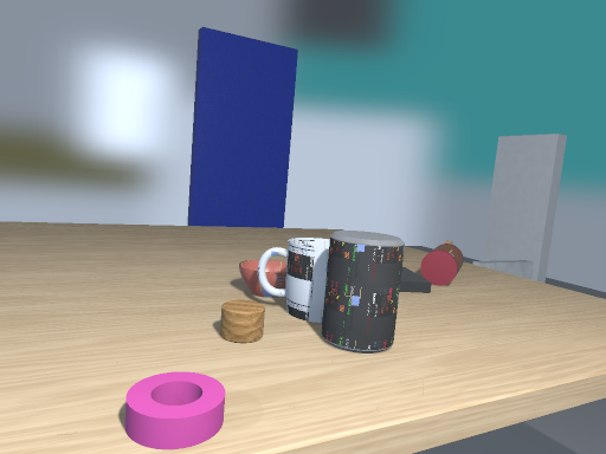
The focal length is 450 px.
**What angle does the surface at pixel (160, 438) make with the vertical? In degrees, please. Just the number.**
0

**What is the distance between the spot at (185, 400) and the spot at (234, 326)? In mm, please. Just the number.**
124

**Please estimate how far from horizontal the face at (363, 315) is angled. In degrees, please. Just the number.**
90

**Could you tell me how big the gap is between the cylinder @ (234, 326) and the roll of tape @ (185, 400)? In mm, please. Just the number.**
109

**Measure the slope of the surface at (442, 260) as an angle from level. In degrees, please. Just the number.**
89

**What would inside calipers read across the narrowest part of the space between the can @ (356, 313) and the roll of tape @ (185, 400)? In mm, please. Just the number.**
153

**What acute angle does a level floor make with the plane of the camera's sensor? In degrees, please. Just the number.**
84

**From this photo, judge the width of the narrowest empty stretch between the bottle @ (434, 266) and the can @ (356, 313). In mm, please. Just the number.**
299

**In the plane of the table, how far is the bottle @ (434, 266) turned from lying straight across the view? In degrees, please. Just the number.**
65

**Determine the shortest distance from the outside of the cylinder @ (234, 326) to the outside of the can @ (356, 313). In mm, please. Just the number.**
60

